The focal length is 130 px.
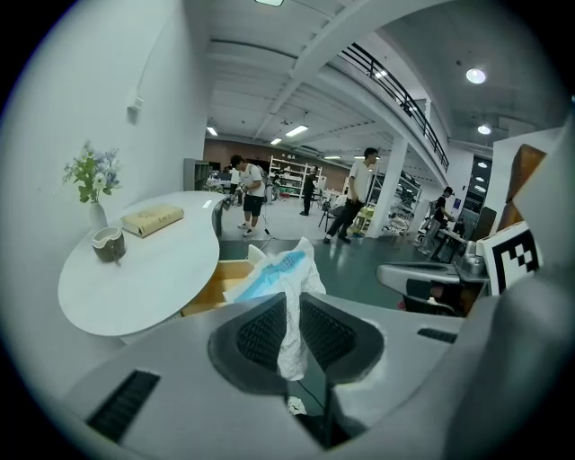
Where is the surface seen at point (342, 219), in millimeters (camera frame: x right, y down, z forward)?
(918, -125, 2212)

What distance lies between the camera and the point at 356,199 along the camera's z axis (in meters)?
1.96

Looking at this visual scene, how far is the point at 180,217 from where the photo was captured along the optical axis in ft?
1.61

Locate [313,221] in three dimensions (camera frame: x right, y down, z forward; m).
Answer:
(0.733, -0.168, 4.045)

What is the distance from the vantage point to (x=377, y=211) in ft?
9.11

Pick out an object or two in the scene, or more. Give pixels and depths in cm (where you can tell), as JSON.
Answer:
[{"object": "desk drawer", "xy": [215, 285], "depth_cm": 51.0}, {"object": "white desk", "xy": [147, 287]}]

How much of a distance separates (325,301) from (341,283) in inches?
59.89

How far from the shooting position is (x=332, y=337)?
0.06 m

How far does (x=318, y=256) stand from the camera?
5.975 feet

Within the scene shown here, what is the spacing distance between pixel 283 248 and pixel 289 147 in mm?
4801

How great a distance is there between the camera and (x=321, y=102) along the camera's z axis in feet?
7.05

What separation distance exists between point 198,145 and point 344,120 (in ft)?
10.65

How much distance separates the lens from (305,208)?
435.3cm

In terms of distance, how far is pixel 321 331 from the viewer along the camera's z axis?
7.3cm

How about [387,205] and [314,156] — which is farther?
[314,156]

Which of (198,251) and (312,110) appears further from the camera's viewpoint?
(312,110)

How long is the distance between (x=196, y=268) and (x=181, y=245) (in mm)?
125

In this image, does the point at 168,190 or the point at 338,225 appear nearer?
the point at 168,190
